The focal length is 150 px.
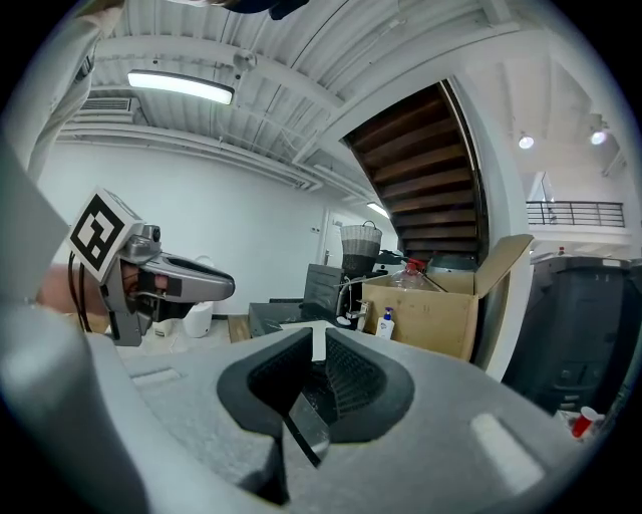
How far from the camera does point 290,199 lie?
2.765 metres

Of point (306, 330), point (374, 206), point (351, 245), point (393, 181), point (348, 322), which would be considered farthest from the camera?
point (374, 206)

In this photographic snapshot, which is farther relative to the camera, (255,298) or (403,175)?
(255,298)

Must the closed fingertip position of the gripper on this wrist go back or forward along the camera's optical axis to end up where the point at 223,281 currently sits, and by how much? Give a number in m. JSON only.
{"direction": "forward", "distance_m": 0.041}

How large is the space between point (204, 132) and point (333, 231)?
3.068 m

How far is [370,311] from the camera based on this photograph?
734mm

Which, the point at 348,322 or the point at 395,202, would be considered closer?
the point at 348,322

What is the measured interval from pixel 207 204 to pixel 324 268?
2.050 m

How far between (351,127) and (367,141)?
0.300 meters

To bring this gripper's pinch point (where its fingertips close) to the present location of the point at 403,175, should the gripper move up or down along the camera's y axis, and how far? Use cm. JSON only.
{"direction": "up", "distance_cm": 104.4}

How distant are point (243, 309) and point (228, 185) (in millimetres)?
2063

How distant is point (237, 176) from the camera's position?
7.165 feet

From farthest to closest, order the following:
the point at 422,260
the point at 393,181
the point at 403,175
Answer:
1. the point at 422,260
2. the point at 393,181
3. the point at 403,175

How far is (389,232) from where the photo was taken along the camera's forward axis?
389.5cm

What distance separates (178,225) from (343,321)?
8.209 ft

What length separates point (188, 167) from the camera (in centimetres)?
171.4

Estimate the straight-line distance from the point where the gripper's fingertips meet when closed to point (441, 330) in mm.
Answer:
620

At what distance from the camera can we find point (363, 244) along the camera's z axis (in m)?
1.369

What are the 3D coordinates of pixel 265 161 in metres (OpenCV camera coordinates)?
(-0.816, -1.386, 2.027)

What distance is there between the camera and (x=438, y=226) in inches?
75.67

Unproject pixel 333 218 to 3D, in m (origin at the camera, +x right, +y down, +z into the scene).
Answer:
(0.312, -0.779, 3.350)

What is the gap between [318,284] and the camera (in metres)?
1.392

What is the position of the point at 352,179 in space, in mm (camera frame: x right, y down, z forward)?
(642, -1439, 2763)

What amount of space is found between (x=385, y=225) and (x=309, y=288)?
3.529 metres

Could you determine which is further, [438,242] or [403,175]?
[438,242]

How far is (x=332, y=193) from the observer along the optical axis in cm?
325.4

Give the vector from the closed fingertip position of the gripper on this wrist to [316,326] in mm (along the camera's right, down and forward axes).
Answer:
(-10, 363, 707)
